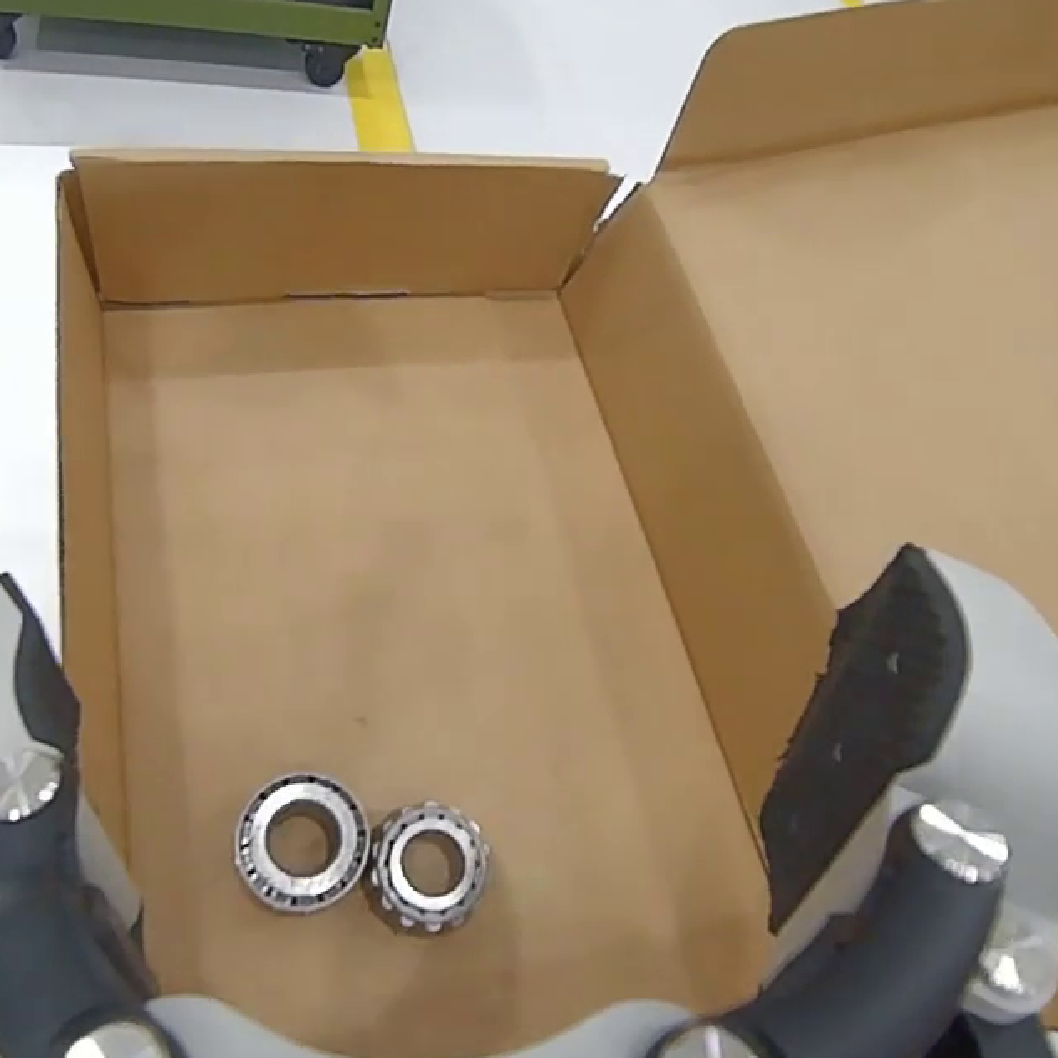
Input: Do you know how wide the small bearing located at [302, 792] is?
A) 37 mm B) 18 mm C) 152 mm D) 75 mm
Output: A)
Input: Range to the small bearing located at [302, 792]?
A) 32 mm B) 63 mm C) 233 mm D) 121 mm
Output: C)
